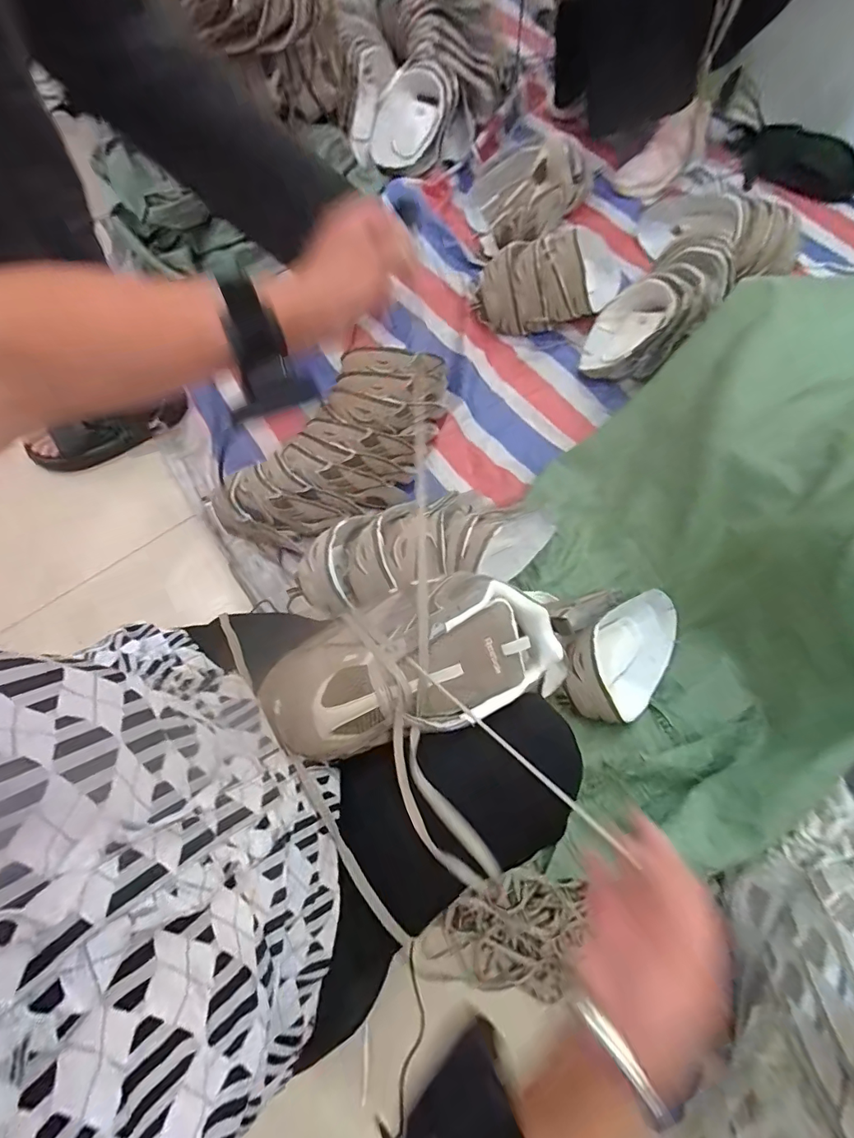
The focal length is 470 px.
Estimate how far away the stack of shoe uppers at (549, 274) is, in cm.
98.3
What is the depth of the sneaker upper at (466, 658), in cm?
40.9
